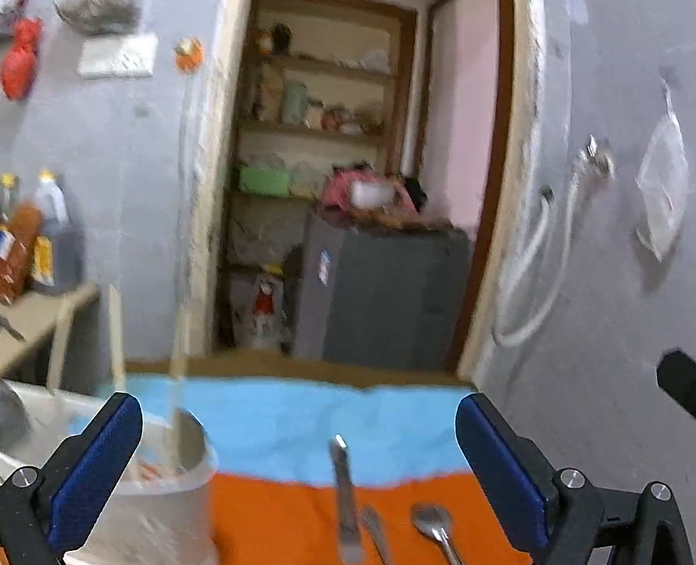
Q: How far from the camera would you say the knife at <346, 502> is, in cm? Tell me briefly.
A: Approximately 31.9 cm.
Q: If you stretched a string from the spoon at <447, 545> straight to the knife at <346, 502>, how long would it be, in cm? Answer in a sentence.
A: They're about 10.8 cm apart.
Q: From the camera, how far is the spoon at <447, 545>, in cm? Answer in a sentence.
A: The depth is 27.2 cm.
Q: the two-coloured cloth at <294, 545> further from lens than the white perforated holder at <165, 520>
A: Yes
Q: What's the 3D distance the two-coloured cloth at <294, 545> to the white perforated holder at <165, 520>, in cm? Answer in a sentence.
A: It comes to 14.2 cm.
